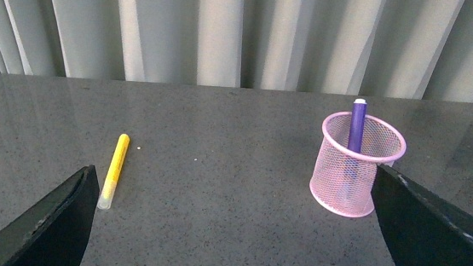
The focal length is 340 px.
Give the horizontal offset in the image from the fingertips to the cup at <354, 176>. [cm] 16.0 cm right
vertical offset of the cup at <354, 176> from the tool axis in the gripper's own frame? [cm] 18.0 cm down
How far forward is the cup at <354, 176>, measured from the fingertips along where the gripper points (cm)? 20.5 cm
